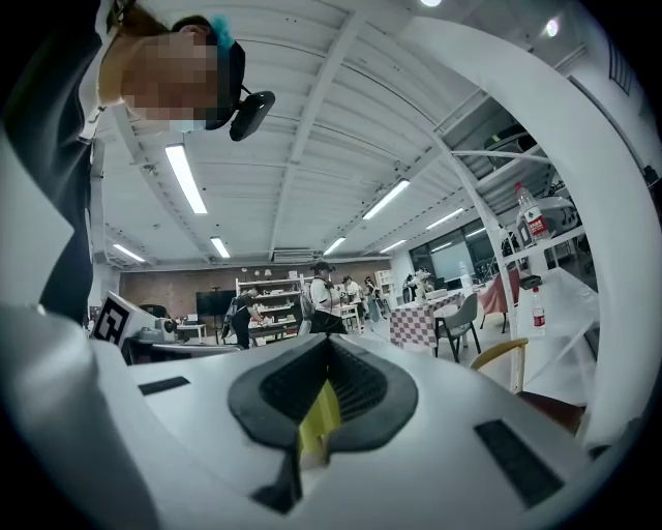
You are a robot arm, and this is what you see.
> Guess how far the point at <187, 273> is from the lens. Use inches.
Around 157.9 in
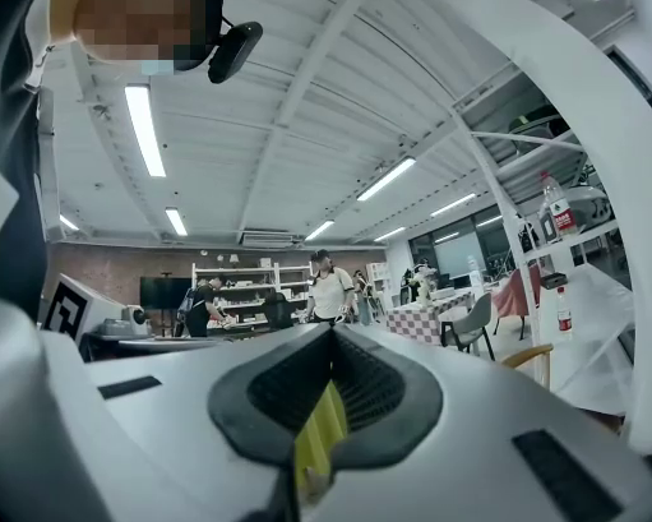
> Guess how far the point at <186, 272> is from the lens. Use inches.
Around 167.2 in
